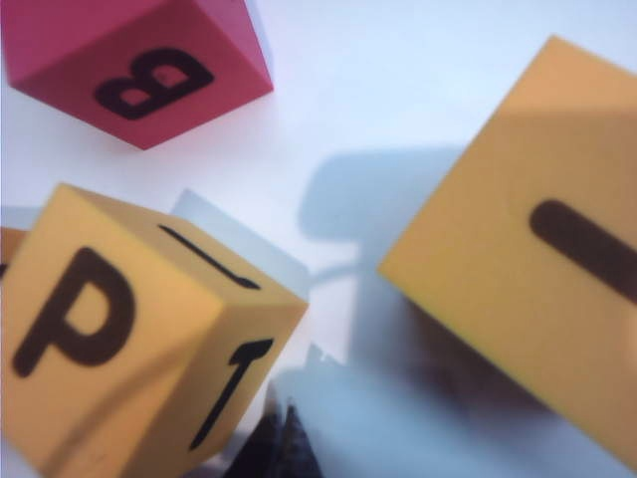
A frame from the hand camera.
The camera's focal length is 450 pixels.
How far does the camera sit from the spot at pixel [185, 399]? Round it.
4 in.
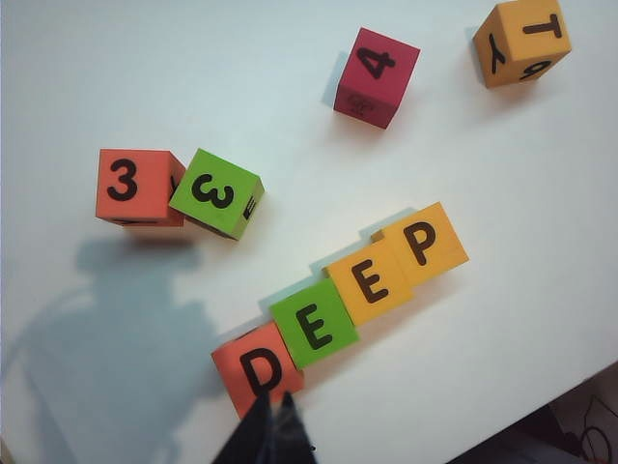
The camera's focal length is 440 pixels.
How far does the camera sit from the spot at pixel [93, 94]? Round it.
15 in.
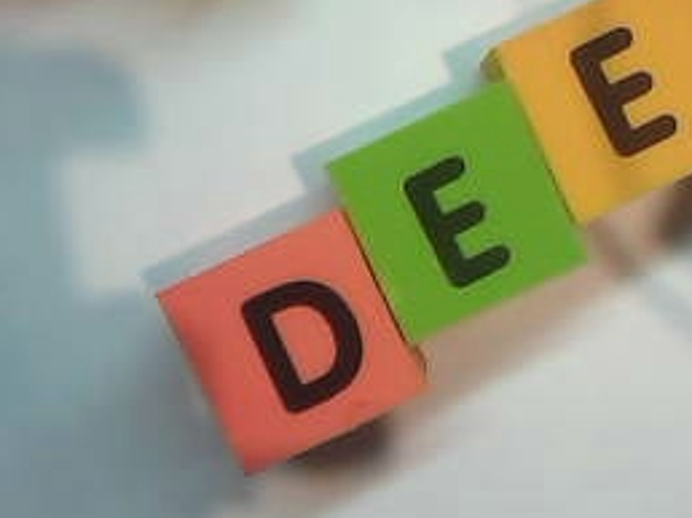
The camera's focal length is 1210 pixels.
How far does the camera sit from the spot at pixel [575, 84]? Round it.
12 in.
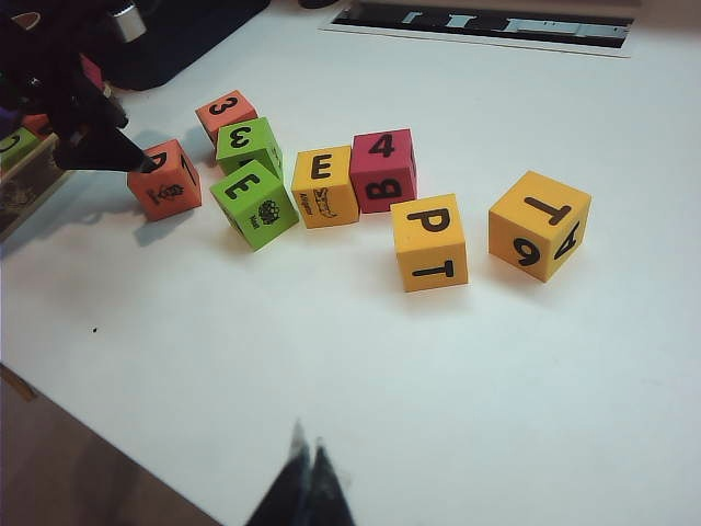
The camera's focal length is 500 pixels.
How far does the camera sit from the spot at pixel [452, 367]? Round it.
14 in.
